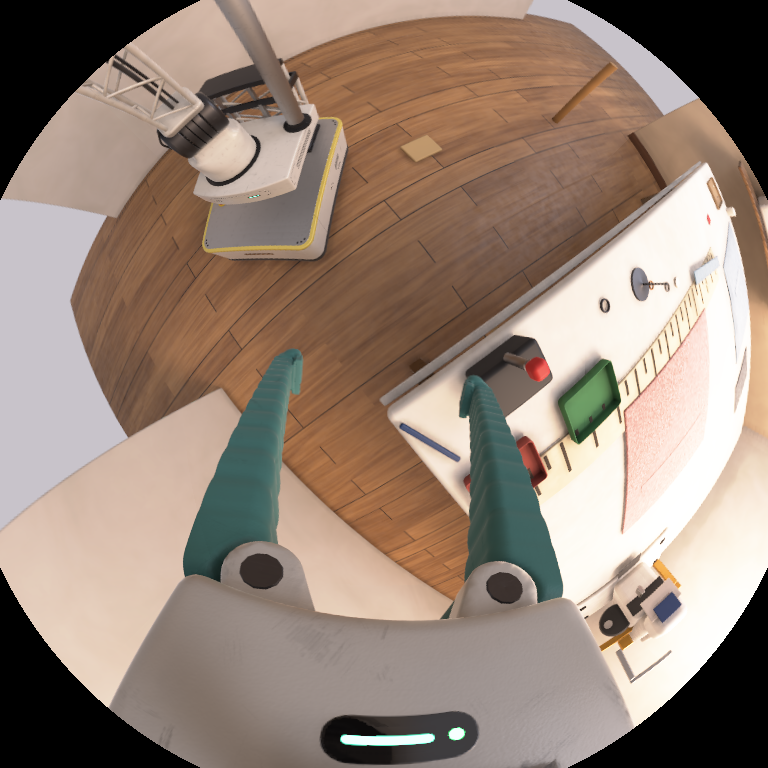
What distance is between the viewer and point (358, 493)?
1370mm

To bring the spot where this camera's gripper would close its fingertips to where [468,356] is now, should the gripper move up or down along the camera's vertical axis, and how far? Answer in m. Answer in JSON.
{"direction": "up", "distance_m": 0.047}

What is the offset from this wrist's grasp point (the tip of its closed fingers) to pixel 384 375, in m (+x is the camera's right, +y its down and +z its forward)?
(0.004, -0.036, 0.893)

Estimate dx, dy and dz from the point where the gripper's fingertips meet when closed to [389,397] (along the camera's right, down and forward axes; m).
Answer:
(0.013, 0.031, 0.218)

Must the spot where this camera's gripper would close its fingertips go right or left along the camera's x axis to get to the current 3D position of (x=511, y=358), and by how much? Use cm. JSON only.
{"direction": "right", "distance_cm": 18.8}

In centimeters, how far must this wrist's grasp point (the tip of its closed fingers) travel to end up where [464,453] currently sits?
29.7

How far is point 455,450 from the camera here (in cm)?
49.7

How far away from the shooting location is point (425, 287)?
109.3 cm

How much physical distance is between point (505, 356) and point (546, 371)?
0.315 feet

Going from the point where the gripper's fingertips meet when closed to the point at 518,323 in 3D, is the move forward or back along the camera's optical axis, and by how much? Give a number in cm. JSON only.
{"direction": "forward", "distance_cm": 13.1}

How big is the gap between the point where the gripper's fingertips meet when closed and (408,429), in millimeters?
199

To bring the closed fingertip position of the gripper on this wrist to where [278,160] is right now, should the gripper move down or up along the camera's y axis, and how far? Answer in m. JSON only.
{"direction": "up", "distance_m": 0.637}

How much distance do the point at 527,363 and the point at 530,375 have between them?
0.02m

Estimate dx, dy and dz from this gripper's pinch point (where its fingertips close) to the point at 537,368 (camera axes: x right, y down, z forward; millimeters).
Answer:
(186, -15, -32)

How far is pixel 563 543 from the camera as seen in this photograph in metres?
0.60

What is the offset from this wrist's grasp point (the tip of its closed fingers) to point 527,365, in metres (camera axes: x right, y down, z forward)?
(0.181, -0.019, -0.018)

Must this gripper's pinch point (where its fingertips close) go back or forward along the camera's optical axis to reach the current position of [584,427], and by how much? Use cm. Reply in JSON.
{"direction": "forward", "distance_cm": 17.5}

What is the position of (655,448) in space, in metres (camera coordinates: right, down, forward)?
(0.928, 0.221, 0.501)

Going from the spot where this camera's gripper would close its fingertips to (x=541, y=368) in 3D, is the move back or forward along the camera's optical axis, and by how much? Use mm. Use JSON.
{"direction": "back", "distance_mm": 33}
